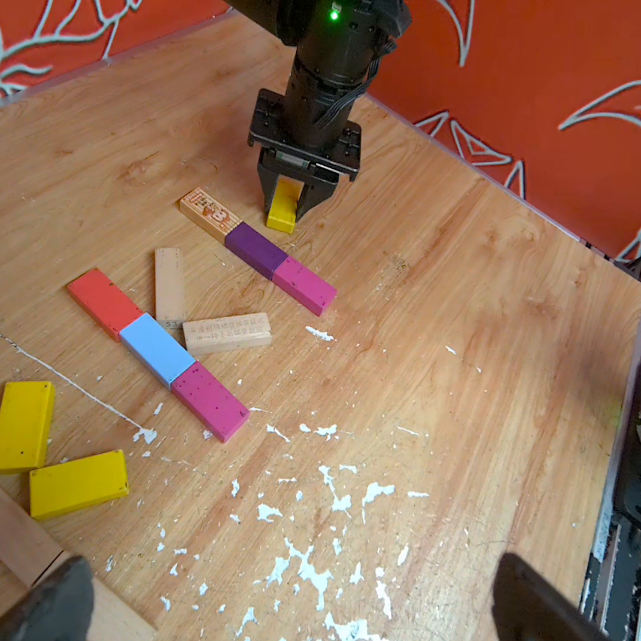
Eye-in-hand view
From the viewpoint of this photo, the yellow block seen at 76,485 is eleven inches away.
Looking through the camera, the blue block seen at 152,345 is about thirteen inches away.
